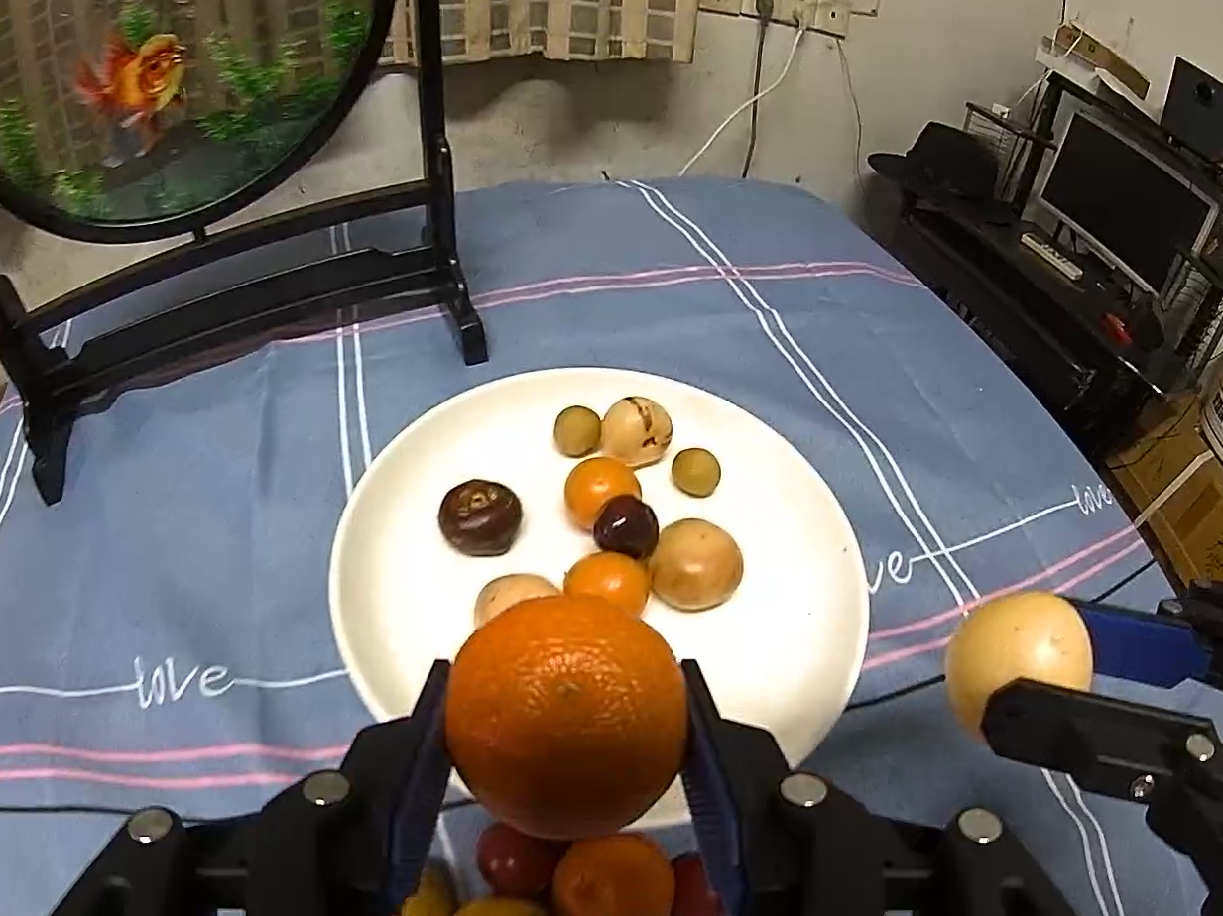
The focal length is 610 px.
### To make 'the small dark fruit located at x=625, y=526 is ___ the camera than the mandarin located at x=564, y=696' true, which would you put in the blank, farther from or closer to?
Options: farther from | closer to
farther from

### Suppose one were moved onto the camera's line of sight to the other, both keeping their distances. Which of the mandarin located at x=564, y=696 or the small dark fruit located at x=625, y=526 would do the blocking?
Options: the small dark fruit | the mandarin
the mandarin

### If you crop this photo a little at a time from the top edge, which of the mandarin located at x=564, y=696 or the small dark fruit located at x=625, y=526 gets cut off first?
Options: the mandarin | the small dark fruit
the small dark fruit

